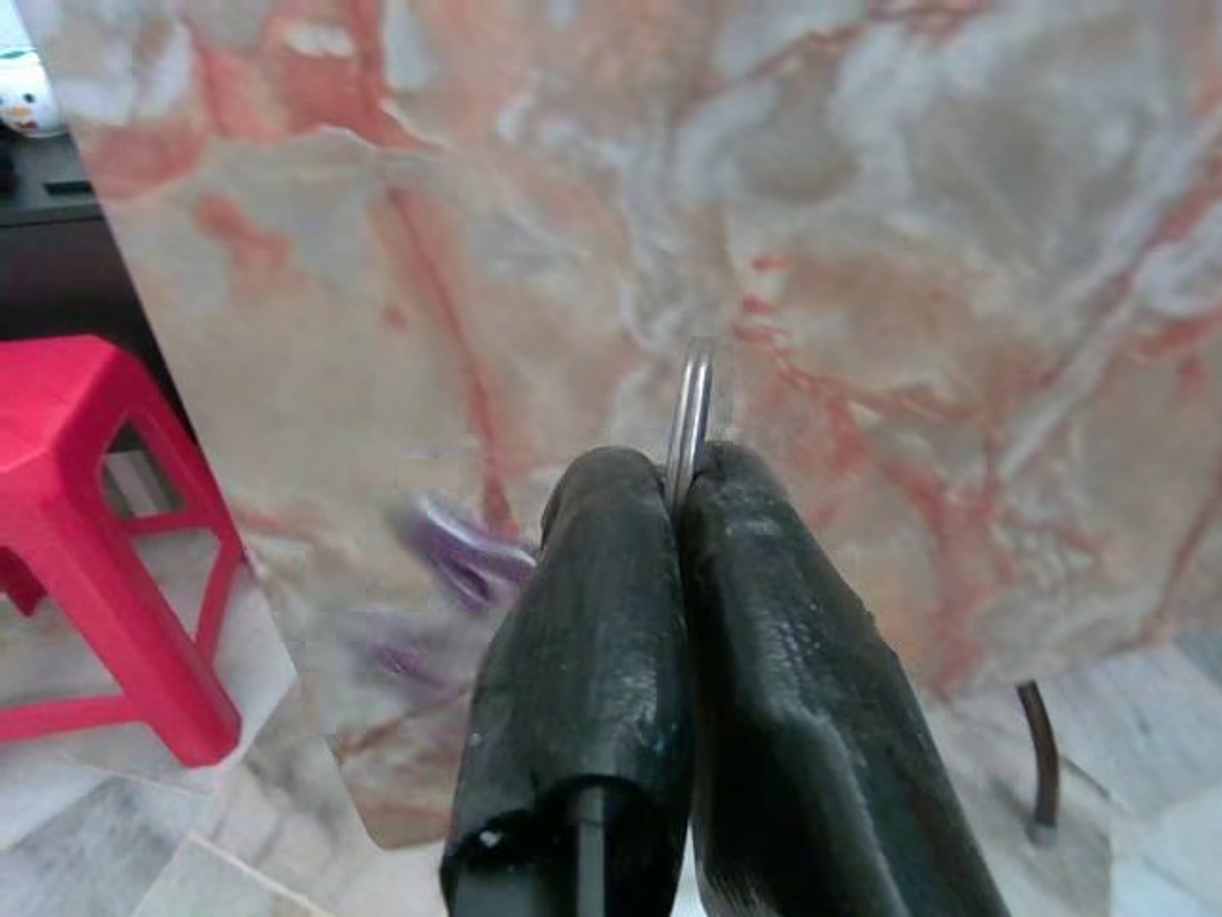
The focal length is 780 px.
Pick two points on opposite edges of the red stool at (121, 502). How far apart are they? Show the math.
True size ≈ 43.2 cm
Edges: (121, 352), (121, 721)
Size in the image = 721 − 352 = 369 px
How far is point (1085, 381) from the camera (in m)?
0.529
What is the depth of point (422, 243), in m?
0.363
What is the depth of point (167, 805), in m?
0.929
